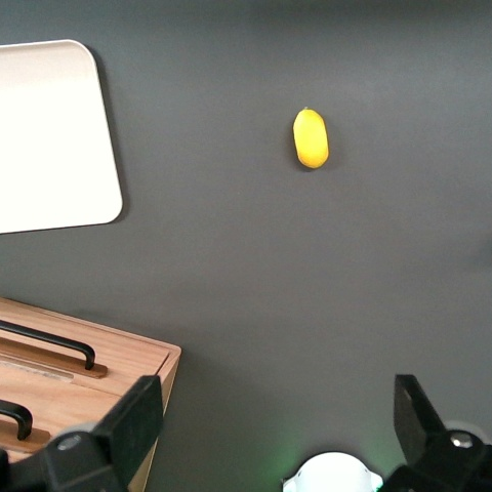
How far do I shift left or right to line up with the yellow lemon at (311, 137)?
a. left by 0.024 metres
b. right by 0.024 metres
b
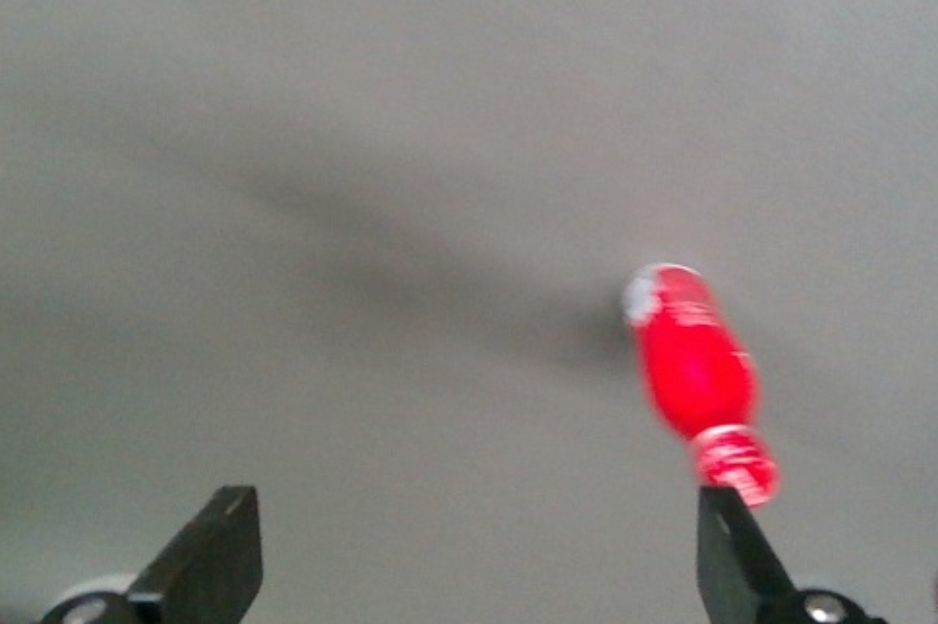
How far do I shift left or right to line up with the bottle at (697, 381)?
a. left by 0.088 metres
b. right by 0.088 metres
b
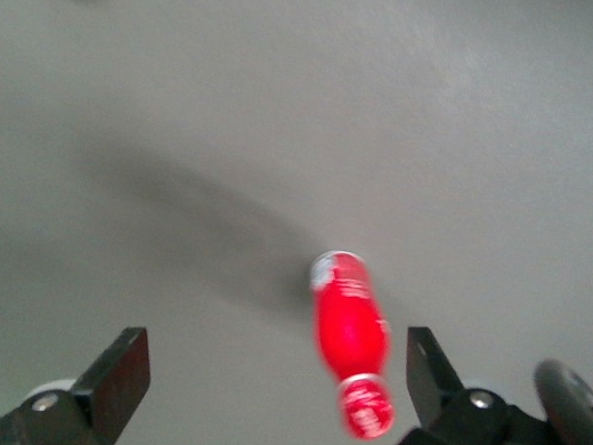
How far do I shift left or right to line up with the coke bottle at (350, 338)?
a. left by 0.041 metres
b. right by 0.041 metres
b
